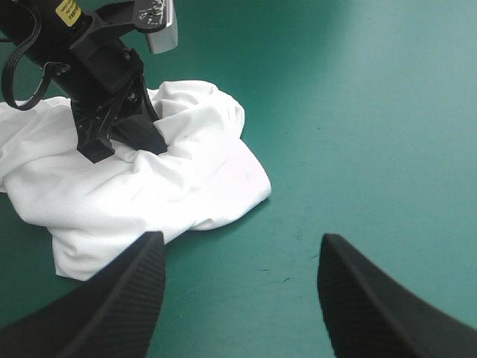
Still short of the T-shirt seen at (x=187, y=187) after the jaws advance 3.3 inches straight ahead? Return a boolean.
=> True
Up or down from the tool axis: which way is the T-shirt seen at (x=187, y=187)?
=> Down.
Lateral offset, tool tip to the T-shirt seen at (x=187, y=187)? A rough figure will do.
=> Left: 2 inches.
